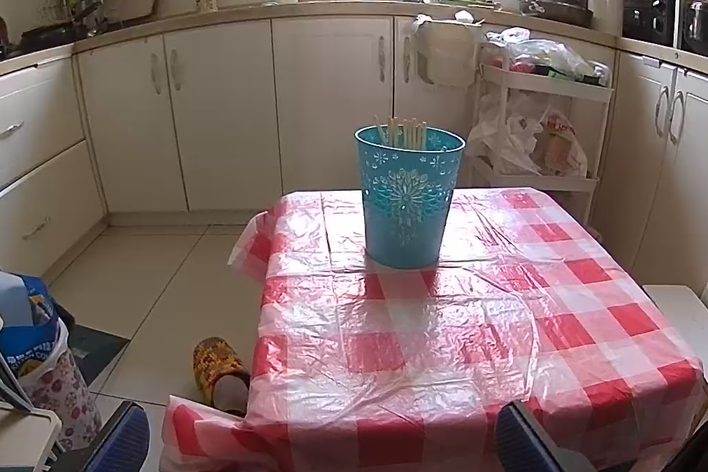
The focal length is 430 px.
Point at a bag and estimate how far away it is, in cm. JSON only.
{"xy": [43, 349], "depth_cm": 64.6}
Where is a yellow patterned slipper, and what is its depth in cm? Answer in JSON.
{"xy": [219, 370], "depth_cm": 86.4}
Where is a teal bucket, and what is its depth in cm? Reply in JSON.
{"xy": [410, 198], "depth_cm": 48.3}
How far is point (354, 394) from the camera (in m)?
0.368
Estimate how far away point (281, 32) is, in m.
1.161
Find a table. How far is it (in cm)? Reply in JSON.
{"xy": [463, 359], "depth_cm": 40.1}
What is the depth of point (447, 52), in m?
1.013
